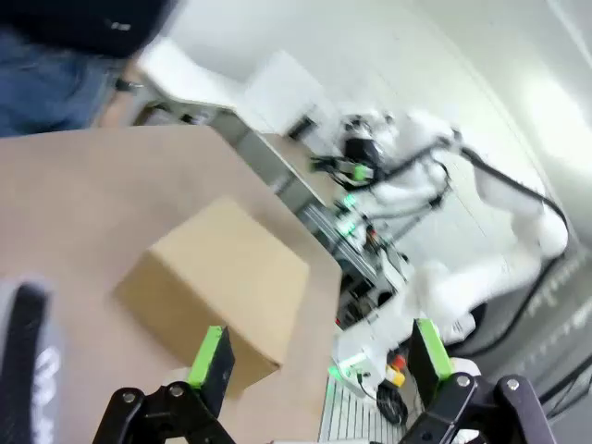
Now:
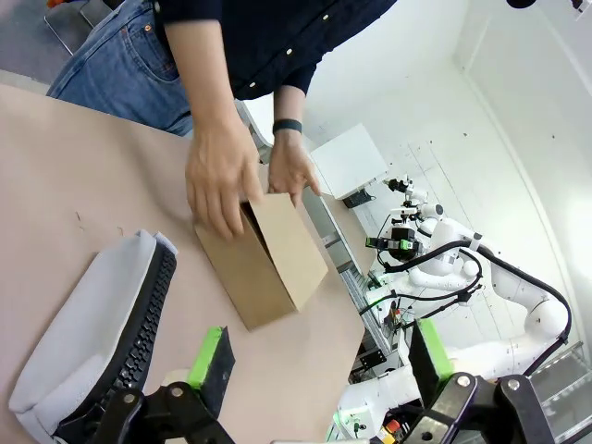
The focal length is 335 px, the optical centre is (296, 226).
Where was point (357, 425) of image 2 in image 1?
[360, 375]
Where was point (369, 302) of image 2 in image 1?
[342, 232]
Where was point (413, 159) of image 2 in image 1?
[351, 75]
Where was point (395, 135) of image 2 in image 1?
[326, 56]
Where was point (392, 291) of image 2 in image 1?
[363, 217]
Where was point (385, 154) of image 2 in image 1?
[320, 77]
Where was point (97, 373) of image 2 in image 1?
out of view
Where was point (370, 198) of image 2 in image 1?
[317, 126]
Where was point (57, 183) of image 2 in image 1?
out of view
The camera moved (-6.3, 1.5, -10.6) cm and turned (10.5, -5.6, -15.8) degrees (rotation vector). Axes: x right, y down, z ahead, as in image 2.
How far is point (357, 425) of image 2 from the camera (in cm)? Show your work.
In image 1: (360, 375)
Lens distortion: too large to triangulate
Depth ~ 84.3 cm
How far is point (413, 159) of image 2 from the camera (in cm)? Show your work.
In image 1: (351, 75)
Lens distortion: too large to triangulate
Depth ~ 314.8 cm
